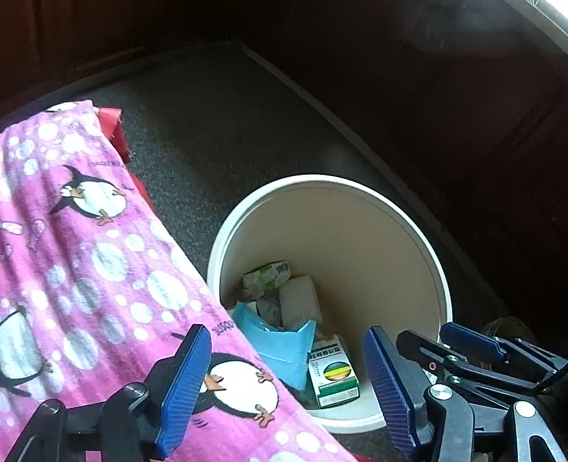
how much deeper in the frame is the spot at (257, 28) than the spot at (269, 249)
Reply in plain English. I'd say 27.0 inches.
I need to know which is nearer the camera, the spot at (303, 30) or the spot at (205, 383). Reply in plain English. The spot at (205, 383).
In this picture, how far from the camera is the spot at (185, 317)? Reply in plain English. Roughly 5.9 inches from the viewpoint.
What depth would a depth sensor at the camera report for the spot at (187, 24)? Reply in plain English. About 39.8 inches.
